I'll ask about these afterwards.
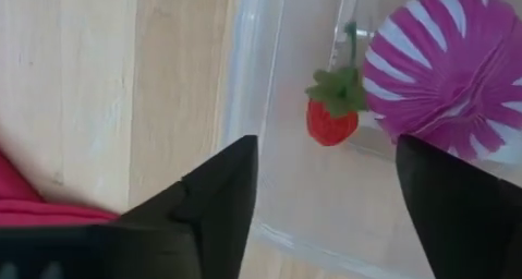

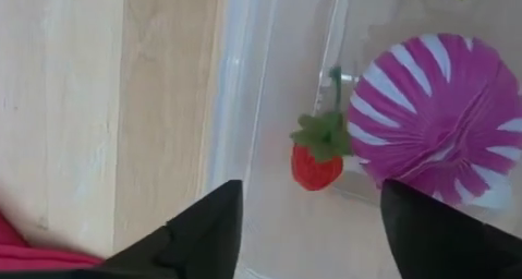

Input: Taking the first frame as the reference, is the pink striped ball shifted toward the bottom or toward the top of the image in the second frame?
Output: toward the bottom
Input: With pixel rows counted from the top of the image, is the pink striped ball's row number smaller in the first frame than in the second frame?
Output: yes
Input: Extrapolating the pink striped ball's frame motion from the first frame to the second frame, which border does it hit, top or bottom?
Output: bottom
